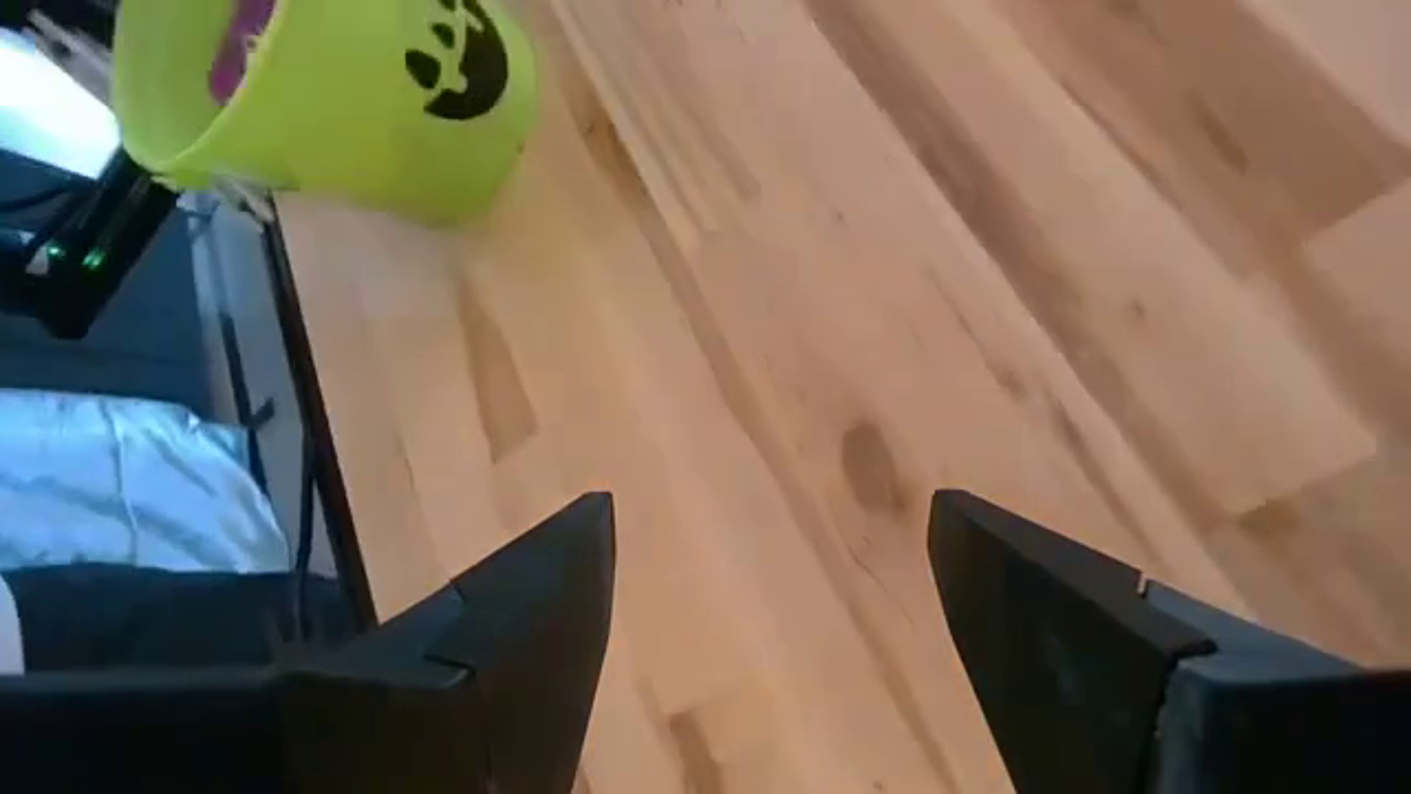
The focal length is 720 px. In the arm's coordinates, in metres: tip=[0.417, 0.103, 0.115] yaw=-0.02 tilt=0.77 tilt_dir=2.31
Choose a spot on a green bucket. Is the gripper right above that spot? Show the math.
Green bucket: at (331, 100)
Spot straight below the gripper: (984, 522)
Offset right in the picture ≈ -0.195 m
Offset up in the picture ≈ 0.149 m
Picture right, in the arm's axes = (cos(yaw), sin(yaw)) = (cos(-0.02), sin(-0.02)) = (1.000, -0.020)
Picture up, in the arm's axes = (-sin(yaw), cos(yaw)) = (0.020, 1.000)
Move = offset right * picture right + offset up * picture up = -0.195 * (1.000, -0.020) + 0.149 * (0.020, 1.000) = (-0.192, 0.153) m
Goal = tip + move = (0.417, 0.103) + (-0.192, 0.153) = (0.225, 0.256) m
Distance to move = sqrt((-0.192)^2 + 0.153^2) = 0.246 m
Lined up (within 0.02 m)? 0.246 >= 0.02, so no
